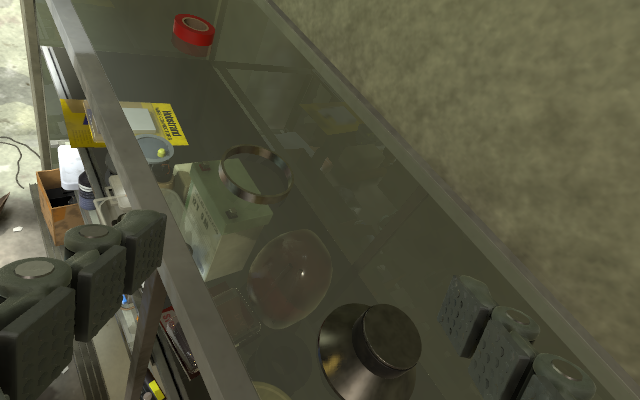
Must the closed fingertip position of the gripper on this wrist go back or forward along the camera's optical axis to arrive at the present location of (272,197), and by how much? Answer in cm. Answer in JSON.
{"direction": "forward", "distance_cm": 24.3}

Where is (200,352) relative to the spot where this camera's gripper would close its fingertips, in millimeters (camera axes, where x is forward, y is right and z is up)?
(123, -85, -86)

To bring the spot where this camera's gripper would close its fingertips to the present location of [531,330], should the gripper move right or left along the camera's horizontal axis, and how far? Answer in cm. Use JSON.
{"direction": "right", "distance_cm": 7.3}

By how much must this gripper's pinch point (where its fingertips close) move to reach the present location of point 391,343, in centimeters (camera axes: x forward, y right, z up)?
(13.8, 6.1, -8.6)

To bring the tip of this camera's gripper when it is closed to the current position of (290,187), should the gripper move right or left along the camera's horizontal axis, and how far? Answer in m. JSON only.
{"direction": "left", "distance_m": 0.030}

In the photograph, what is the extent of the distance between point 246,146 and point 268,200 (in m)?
0.08

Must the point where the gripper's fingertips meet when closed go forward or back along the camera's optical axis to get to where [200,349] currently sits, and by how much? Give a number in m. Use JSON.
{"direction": "forward", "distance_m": 0.122}

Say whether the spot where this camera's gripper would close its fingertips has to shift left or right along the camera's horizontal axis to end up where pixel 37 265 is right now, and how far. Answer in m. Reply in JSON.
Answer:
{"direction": "left", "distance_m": 0.066}

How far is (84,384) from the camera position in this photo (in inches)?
33.28

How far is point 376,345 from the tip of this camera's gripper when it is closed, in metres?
0.16

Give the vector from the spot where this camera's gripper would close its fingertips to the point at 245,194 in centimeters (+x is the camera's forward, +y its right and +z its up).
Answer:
(23.5, -7.5, 3.4)

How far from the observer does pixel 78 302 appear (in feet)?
0.31

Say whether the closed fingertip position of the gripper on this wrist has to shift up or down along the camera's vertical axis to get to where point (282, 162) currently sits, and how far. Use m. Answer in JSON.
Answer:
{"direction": "up", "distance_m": 0.074}

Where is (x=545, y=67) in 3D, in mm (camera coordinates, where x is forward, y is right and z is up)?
(518, 324, 191)

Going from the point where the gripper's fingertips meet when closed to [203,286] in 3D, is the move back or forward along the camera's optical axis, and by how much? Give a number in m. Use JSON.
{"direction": "forward", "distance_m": 0.155}

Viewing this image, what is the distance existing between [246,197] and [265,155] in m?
0.08

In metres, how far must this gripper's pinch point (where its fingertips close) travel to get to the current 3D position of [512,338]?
0.07

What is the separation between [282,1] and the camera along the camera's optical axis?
0.92m

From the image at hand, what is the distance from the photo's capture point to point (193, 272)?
30.7 cm

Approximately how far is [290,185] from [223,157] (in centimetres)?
8.1
